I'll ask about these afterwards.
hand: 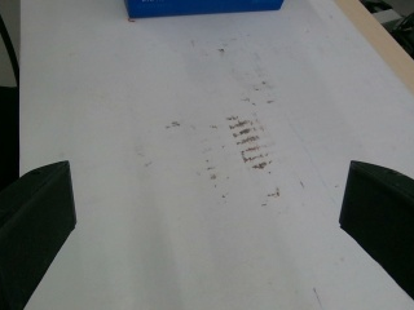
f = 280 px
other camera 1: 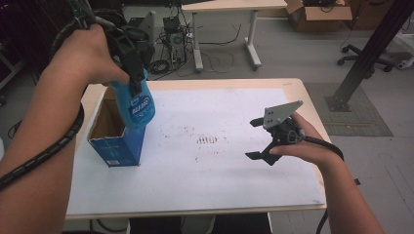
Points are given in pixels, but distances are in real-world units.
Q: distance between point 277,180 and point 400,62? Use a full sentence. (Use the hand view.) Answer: The actual distance between point 277,180 and point 400,62 is close to 30.9 cm.
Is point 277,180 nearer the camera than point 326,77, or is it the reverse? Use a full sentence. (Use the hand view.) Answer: Of point 277,180 and point 326,77, the lower depth value goes to point 277,180.
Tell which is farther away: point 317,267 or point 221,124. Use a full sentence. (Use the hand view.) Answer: Between point 317,267 and point 221,124, the object deeper in the scene is point 221,124.
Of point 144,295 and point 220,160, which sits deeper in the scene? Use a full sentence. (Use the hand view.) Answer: Of point 144,295 and point 220,160, the one sitting further away is point 220,160.
